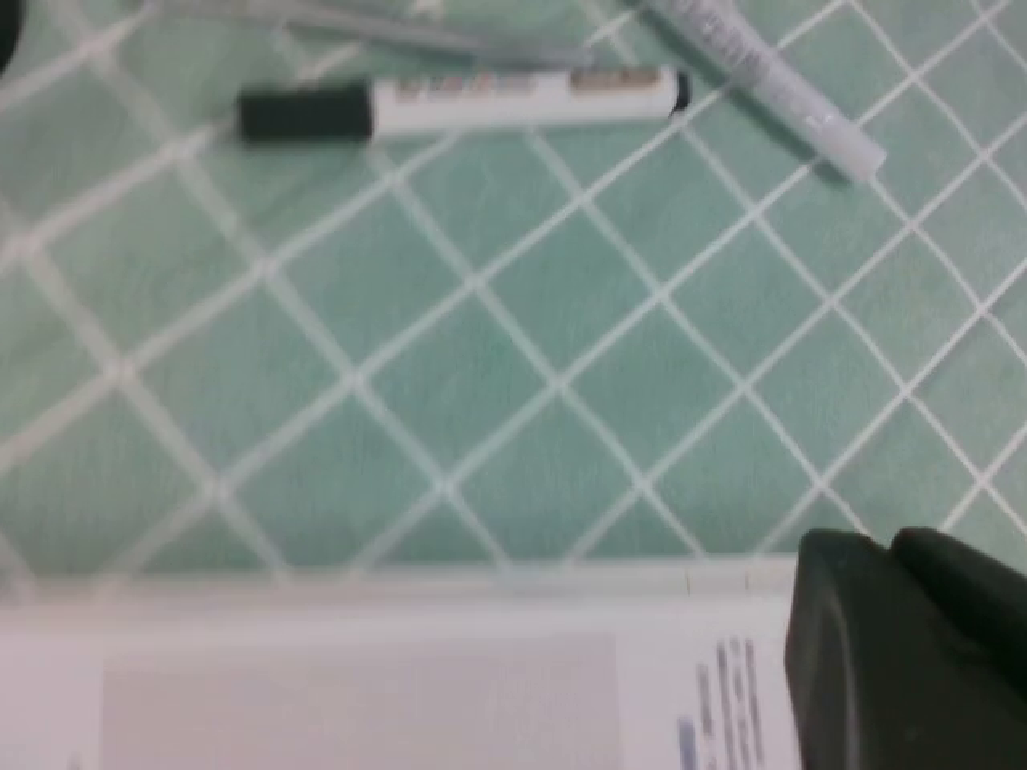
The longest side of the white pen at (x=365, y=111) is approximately 14 centimetres.
